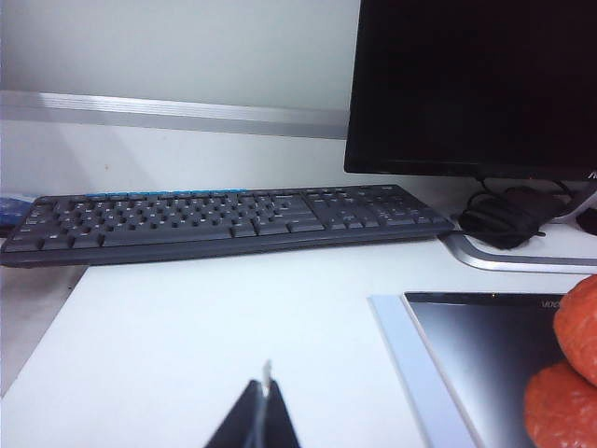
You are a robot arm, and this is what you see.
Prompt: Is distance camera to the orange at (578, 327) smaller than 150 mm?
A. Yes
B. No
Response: B.

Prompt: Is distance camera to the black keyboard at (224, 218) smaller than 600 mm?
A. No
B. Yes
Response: B.

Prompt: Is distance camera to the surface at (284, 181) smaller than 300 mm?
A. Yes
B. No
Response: B.

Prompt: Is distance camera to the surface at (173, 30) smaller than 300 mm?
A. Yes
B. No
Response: B.

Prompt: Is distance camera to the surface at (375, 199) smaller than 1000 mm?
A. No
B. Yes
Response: B.

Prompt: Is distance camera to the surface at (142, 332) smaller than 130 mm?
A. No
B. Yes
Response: A.

